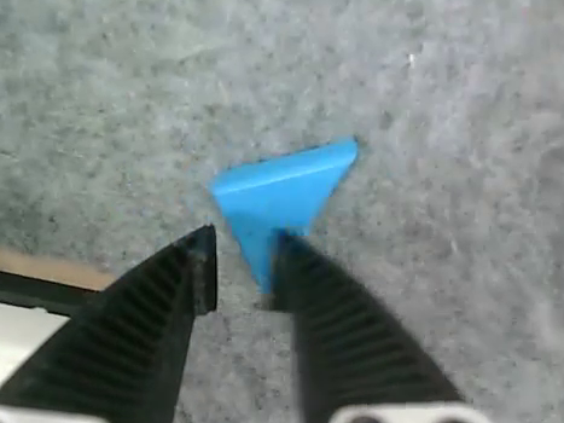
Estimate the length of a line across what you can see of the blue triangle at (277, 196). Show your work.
True size ≈ 2.3 cm
Edges: (233, 167), (313, 219)
Size in the image = √((313 − 233)² + (219 − 167)²) = 95 px
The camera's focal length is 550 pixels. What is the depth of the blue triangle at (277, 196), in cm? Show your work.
Distance from the camera = focal length × true size ÷ size in the image = 550 × 2.3 ÷ 95 = 13.3 cm
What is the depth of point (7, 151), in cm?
13.5
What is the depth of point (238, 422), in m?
0.178
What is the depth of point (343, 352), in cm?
9.1
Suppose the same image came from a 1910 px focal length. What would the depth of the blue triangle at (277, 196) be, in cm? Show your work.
Distance from the camera = focal length × true size ÷ size in the image = 1910 × 2.3 ÷ 95 = 46.2 cm
